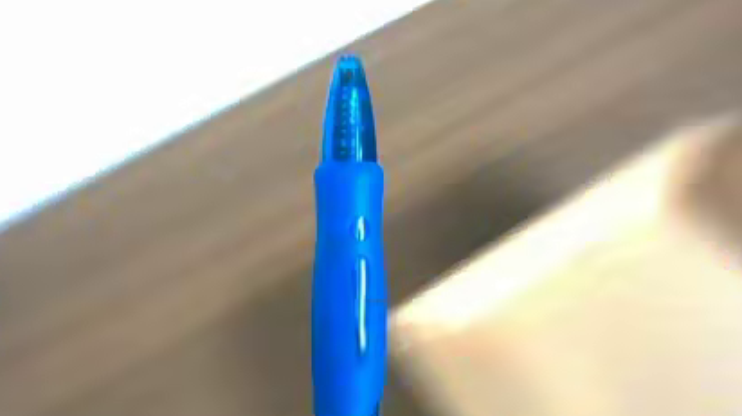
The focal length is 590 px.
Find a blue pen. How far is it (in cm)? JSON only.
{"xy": [348, 296], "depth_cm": 8.6}
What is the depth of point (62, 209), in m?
0.419
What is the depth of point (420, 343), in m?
0.272
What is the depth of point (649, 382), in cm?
26.5
